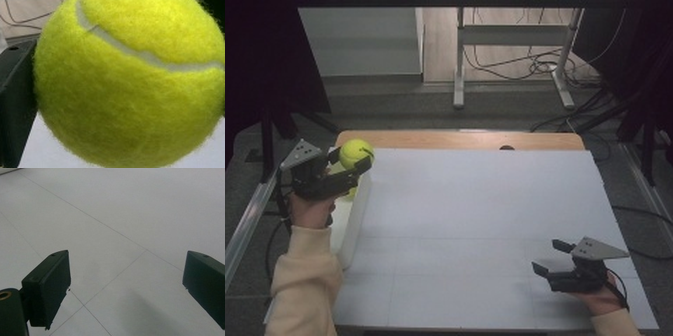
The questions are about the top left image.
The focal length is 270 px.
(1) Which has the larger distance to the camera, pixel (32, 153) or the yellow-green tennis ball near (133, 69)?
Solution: Pixel (32, 153).
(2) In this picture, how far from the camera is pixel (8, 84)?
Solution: 8 centimeters.
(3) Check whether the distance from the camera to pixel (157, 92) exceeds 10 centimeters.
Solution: No.
